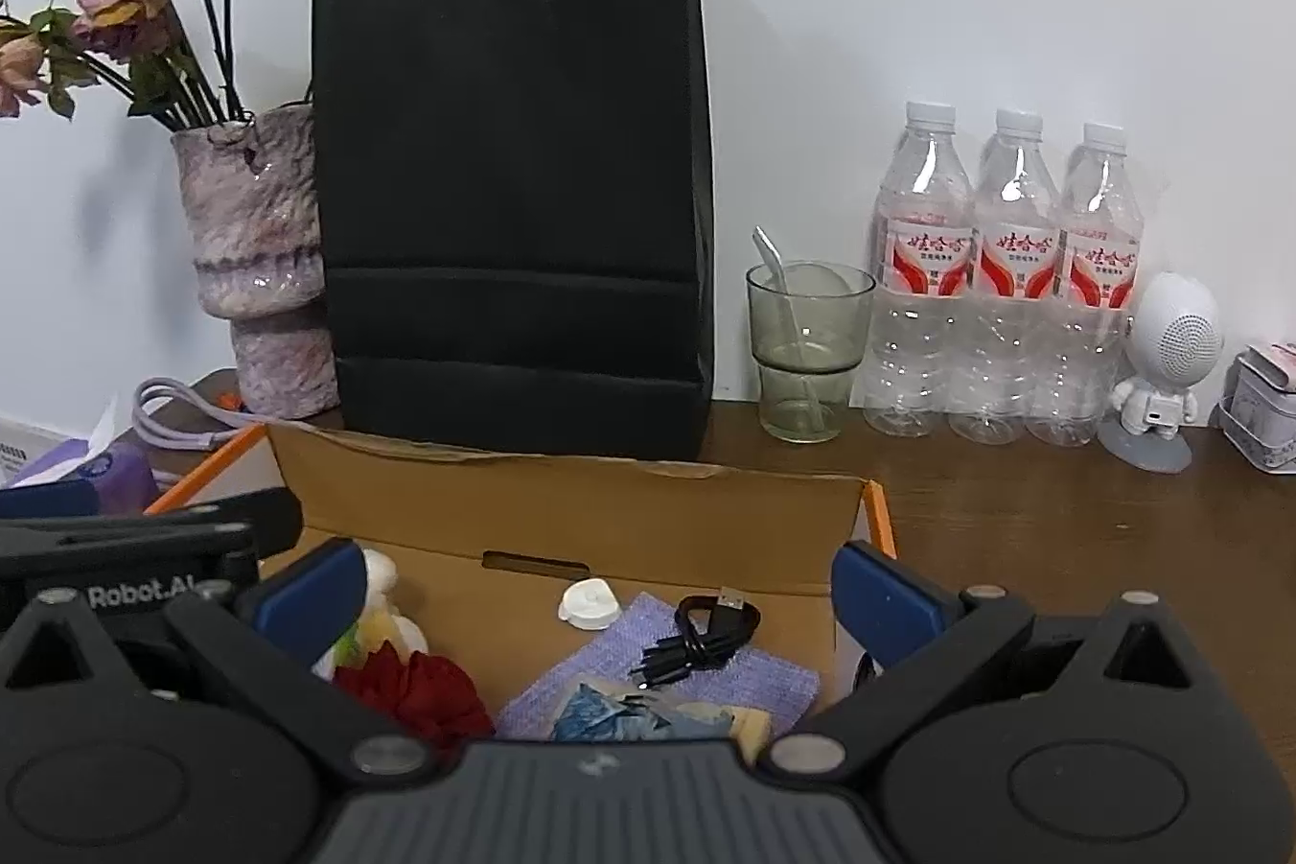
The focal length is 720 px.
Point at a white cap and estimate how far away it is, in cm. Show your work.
Position in the image: (590, 605)
Endpoints: (558, 605), (620, 605)
Apparent size = 620 - 558 = 62 px
Actual size ≈ 2.9 cm
Depth = focal length * actual size / apparent size = 720 * 2.9 / 62 = 33.7 cm
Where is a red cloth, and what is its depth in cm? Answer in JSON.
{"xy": [417, 693], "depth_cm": 20.7}
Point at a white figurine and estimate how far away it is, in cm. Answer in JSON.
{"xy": [1165, 365], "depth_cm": 38.2}
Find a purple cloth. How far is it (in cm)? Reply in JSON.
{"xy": [752, 674], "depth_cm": 28.0}
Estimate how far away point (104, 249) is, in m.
0.678
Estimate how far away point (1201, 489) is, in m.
0.368
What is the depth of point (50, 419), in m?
0.852
